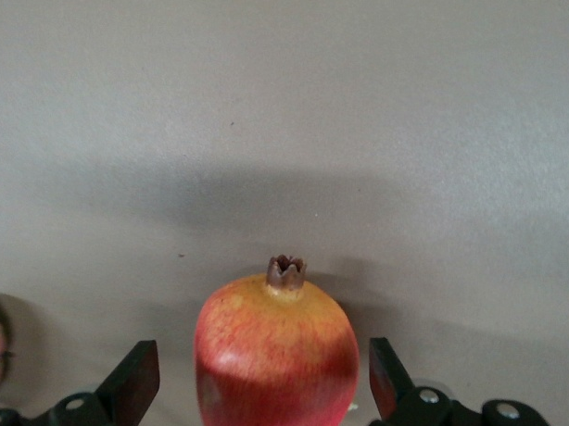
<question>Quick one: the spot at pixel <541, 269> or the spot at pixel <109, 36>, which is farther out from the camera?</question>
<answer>The spot at pixel <109, 36> is further.</answer>
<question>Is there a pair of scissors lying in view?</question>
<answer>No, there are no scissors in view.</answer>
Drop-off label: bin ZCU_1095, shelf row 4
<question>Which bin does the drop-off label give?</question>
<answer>The label gives bin ZCU_1095.</answer>
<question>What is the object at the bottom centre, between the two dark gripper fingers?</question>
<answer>A pomegranate.</answer>
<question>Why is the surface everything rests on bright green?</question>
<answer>It's greyish, not green.</answer>
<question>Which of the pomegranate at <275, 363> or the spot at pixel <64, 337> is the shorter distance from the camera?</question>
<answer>I'd say the pomegranate at <275, 363>.</answer>
